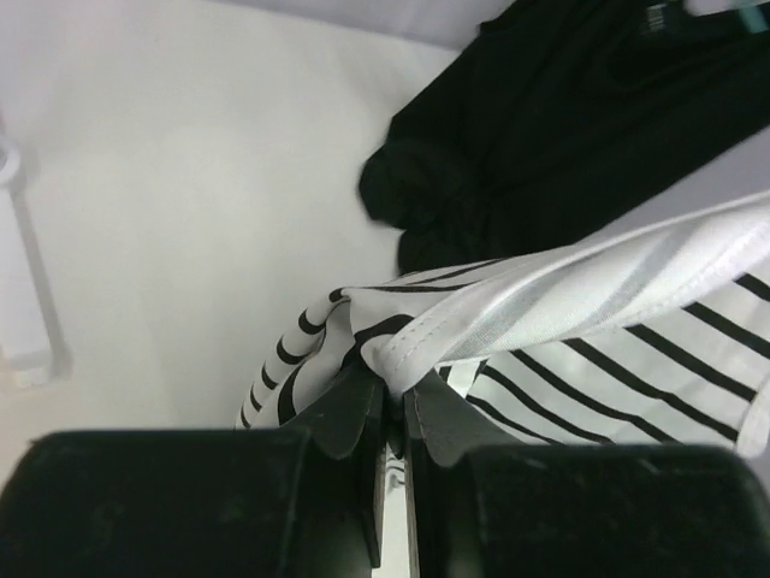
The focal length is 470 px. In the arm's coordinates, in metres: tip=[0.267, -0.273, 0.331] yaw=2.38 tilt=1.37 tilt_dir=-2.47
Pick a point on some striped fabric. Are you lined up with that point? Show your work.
Striped fabric: pixel (544, 319)
Going straight down, the gripper lands at: (394, 350)
Gap right in the picture ≈ 0.013 m
Gap up in the picture ≈ -0.003 m
Picture right, in the arm's axes = (cos(yaw), sin(yaw)) = (cos(2.38), sin(2.38)) = (-0.724, 0.690)
Picture up, in the arm's axes = (-sin(yaw), cos(yaw)) = (-0.690, -0.724)
Move = gap right · picture right + gap up · picture up = 0.013 · (-0.724, 0.690) + (-0.003) · (-0.690, -0.724) = (-0.007, 0.011) m
Target = tip + move = (0.267, -0.273) + (-0.007, 0.011) = (0.260, -0.262) m
Distance to move = √((-0.007)² + 0.011²) = 0.013 m
Lined up (within 0.02 m)? 0.013 < 0.02, so yes
